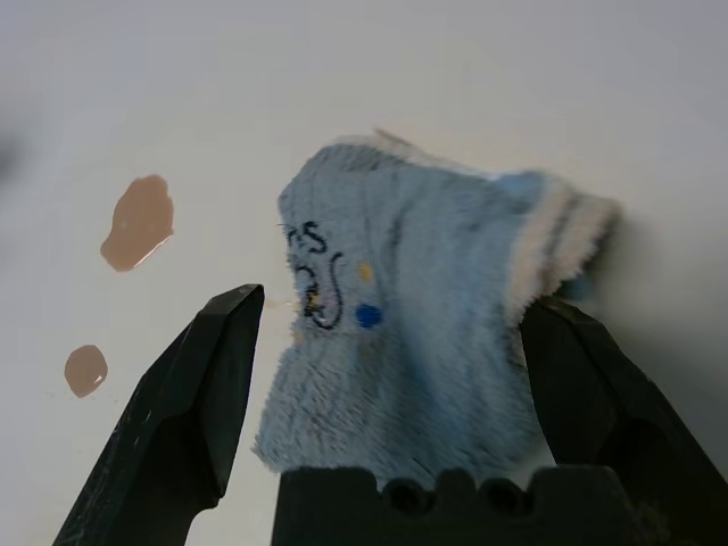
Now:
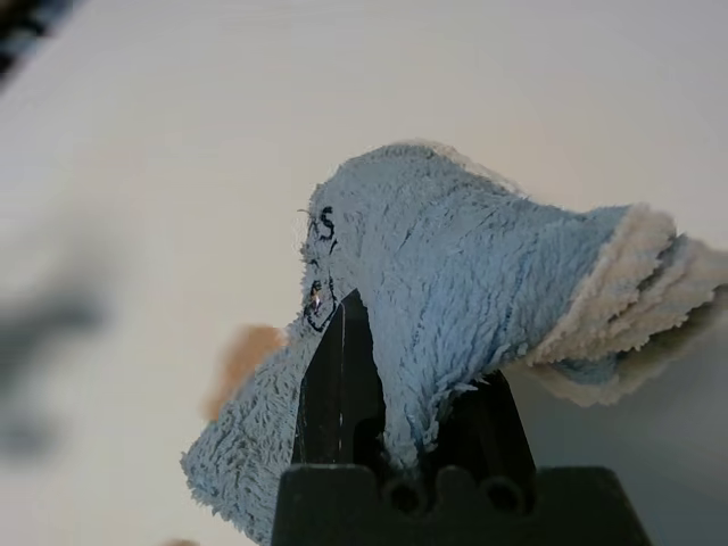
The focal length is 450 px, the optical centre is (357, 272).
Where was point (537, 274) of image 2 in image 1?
moved
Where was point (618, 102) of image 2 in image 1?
out of view
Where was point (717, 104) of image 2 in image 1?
out of view
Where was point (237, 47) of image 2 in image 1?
out of view
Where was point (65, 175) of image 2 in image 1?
out of view
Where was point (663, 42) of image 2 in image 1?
out of view
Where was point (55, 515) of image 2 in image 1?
out of view
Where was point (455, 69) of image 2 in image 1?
out of view
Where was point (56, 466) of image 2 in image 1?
out of view
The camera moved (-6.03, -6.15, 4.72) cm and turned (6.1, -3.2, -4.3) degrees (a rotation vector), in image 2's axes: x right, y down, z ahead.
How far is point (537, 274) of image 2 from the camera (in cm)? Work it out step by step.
Same point in image 1: it moved, so can't triangulate
Estimated depth ≈ 7.7 cm
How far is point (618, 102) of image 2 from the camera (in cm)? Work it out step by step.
Same point in image 1: out of view, so can't triangulate
Estimated depth ≈ 22.0 cm
